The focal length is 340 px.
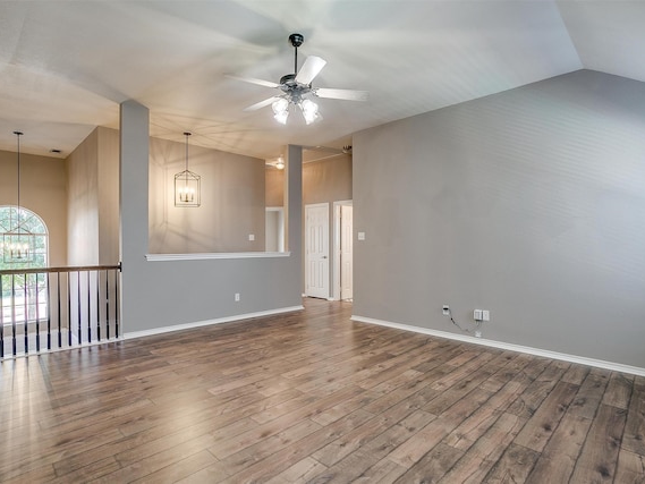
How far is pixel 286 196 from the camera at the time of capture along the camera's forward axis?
239 inches

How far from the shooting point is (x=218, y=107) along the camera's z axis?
4.39 metres

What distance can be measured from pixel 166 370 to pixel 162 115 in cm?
340

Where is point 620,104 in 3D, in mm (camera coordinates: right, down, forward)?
(2853, -1314, 3353)

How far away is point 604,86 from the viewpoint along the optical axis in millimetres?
3421

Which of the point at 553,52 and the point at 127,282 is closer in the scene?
the point at 553,52

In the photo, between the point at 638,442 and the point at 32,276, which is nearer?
the point at 638,442

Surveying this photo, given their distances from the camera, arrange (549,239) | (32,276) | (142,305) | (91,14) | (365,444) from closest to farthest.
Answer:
(365,444)
(91,14)
(549,239)
(142,305)
(32,276)

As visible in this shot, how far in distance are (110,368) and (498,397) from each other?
3.51m

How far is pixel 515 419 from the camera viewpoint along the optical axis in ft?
7.98

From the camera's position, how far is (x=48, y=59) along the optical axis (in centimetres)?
318

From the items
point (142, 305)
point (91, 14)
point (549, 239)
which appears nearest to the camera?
point (91, 14)

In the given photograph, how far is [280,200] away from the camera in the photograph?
853 centimetres

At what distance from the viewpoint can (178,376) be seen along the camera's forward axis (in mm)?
3106

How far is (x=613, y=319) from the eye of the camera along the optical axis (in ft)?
11.2

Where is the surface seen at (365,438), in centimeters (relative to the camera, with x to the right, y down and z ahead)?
(27, 124, 217)

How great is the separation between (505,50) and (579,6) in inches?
28.5

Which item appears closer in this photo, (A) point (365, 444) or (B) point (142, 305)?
(A) point (365, 444)

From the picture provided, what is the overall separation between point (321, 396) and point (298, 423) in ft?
1.43

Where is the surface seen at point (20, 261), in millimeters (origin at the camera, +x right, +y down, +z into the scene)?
(-6068, 389, 6759)

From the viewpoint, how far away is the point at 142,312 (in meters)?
4.43

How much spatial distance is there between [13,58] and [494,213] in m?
5.22

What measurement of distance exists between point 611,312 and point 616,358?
17.8 inches
